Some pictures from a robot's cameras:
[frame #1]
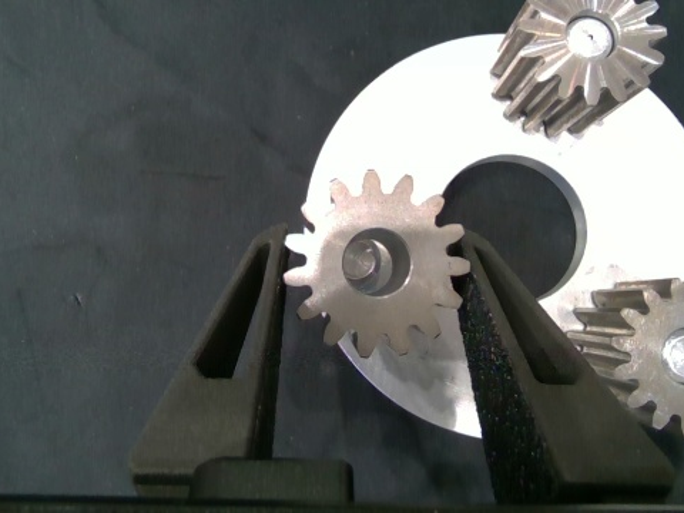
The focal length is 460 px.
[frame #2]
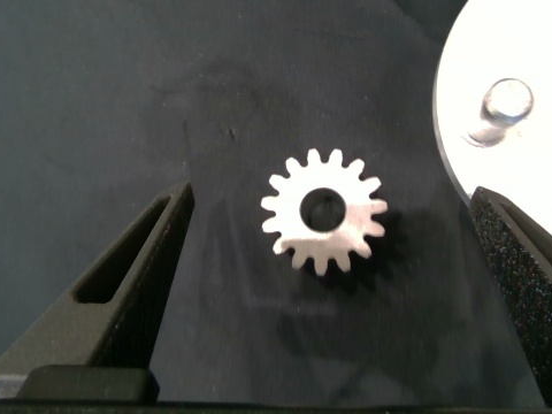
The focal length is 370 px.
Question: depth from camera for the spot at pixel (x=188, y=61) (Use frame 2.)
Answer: Estimated at 6.5 inches.

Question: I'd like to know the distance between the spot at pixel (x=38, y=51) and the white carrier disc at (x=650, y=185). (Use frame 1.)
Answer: It comes to 8.7 inches.

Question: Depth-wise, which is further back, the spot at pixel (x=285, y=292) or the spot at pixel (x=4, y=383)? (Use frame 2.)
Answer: The spot at pixel (x=285, y=292) is further away.

